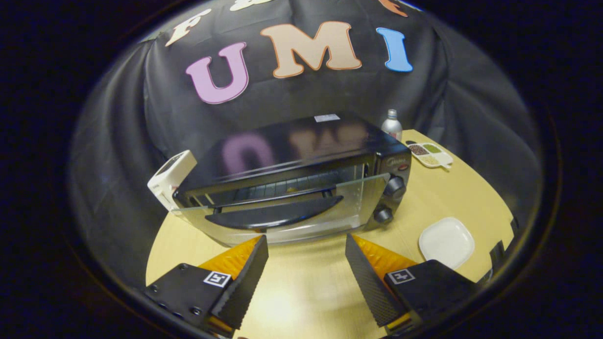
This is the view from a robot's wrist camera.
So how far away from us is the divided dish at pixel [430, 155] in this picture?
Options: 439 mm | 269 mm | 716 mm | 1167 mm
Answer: 439 mm
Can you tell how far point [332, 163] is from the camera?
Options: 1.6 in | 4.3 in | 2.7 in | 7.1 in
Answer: 7.1 in
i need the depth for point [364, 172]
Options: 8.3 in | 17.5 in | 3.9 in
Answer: 8.3 in
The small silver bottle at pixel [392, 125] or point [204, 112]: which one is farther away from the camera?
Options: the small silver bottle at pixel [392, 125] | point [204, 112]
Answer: point [204, 112]
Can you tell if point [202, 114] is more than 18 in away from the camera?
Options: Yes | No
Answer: Yes
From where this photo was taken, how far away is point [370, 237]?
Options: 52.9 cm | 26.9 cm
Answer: 26.9 cm
